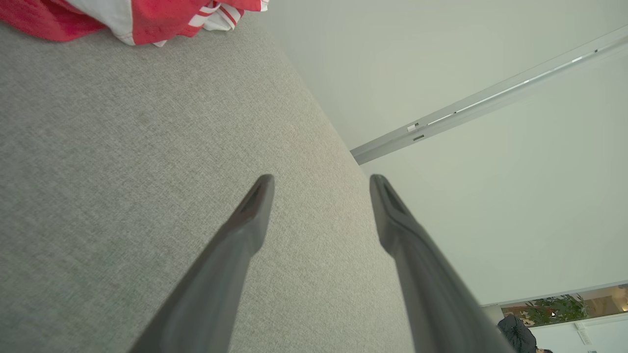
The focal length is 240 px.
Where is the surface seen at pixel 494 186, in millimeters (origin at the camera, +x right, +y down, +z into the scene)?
(647, 60, 847)

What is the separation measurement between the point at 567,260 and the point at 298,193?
1.378 m

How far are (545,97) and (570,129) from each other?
14.9 cm

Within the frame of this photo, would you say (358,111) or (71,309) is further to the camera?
(358,111)

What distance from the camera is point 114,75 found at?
0.158 metres

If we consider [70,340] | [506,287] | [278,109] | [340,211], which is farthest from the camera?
[506,287]

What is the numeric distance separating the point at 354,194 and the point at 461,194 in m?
0.683

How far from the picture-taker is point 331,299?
25.9cm

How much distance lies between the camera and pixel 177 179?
0.170m

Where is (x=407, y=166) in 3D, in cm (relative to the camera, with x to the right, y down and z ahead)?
(33.8, -0.9, 86.4)

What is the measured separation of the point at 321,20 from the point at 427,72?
331mm

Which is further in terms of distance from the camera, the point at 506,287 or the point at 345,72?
the point at 506,287

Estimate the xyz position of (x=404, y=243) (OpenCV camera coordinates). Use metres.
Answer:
(0.028, 0.023, 0.074)

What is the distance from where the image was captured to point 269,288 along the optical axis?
20.1 centimetres

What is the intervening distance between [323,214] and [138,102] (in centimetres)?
21.8

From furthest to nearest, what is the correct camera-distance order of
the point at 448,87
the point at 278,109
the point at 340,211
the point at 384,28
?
1. the point at 448,87
2. the point at 384,28
3. the point at 340,211
4. the point at 278,109

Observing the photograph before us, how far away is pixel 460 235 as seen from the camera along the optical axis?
3.304 ft

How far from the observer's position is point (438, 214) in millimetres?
961

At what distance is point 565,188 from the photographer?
80.3 centimetres

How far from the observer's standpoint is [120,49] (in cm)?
16.8

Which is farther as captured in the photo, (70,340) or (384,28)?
(384,28)

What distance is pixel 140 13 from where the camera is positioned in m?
0.148

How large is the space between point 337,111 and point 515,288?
126.1 centimetres
